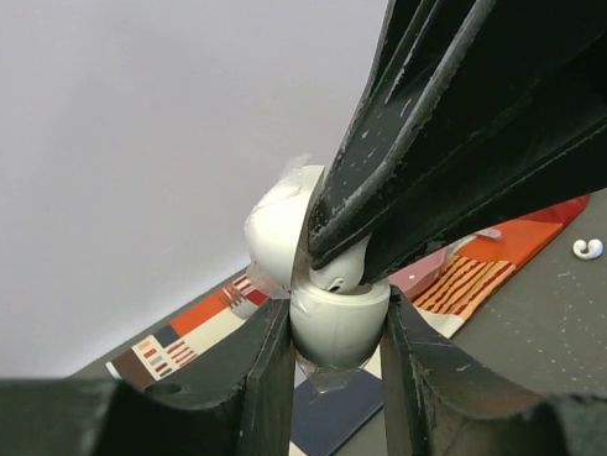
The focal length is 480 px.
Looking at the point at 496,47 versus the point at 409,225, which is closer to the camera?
the point at 496,47

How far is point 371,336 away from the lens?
0.116 metres

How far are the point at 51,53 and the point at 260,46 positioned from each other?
271 millimetres

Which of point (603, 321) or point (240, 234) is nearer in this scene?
point (603, 321)

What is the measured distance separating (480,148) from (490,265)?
44.0 cm

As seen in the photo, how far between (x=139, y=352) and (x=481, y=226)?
0.557 metres

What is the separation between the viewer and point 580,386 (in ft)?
1.133

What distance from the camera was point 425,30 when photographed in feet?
0.303

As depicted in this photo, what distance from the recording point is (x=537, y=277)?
18.52 inches

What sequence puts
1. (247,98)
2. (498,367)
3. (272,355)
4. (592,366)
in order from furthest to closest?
(247,98) > (498,367) > (592,366) > (272,355)

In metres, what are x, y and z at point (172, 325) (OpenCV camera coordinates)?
(-0.162, 0.122, 0.610)

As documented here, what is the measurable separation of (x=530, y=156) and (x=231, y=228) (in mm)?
661

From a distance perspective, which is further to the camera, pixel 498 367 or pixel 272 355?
pixel 498 367

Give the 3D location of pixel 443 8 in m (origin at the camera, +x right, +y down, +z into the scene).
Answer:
(0.026, -0.041, 0.088)

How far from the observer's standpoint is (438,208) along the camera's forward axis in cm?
10.0

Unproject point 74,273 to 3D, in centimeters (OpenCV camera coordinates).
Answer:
(-28.9, 5.8, 62.8)

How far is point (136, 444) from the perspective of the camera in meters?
0.041

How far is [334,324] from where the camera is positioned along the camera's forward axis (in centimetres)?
11.0

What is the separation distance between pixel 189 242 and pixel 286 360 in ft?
2.004

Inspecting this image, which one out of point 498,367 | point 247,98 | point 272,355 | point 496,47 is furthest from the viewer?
point 247,98

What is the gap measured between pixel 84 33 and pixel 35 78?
0.254ft

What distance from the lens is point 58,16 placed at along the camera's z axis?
0.571 metres

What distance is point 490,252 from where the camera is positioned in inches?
20.69
